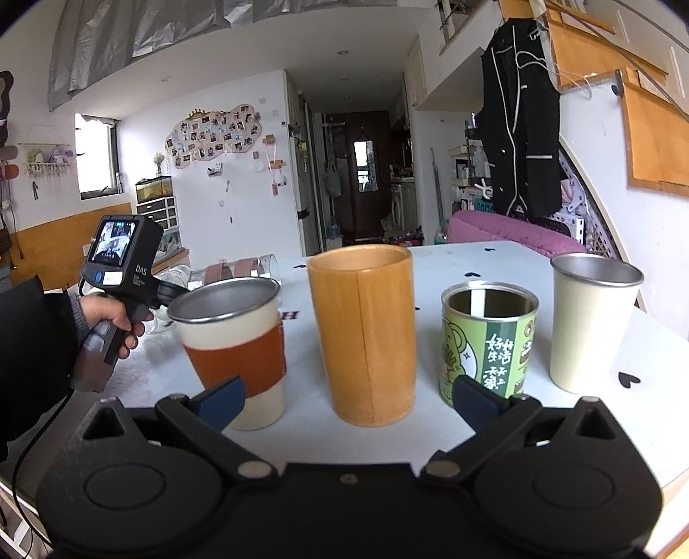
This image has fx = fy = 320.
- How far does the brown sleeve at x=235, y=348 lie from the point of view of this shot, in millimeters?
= 189
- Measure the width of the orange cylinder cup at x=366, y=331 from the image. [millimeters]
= 64
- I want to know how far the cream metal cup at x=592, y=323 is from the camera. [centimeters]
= 18.2
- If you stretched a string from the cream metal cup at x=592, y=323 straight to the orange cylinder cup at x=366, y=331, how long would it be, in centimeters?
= 16.4
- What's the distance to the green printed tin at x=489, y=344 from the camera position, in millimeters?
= 193
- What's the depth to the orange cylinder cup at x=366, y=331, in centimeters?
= 19.2
